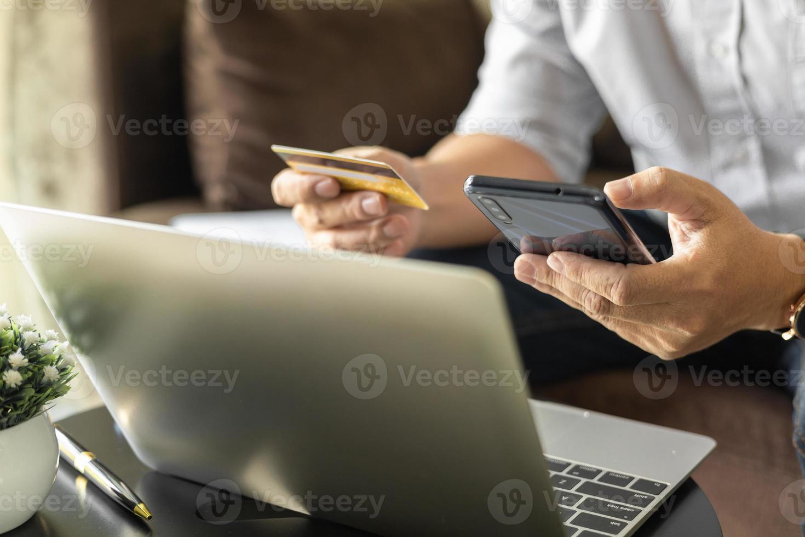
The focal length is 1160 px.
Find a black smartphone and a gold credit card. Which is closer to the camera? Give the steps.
Black smartphone: at (557, 219), depth ≈ 49.1 cm
Gold credit card: at (354, 174), depth ≈ 63.7 cm
Compare the depths: 49.1 < 63.7
Closer to the camera: black smartphone
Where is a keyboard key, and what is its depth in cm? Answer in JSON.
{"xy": [615, 494], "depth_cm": 52.6}
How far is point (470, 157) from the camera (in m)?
0.844
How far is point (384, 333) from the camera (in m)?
0.431
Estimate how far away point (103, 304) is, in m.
0.499
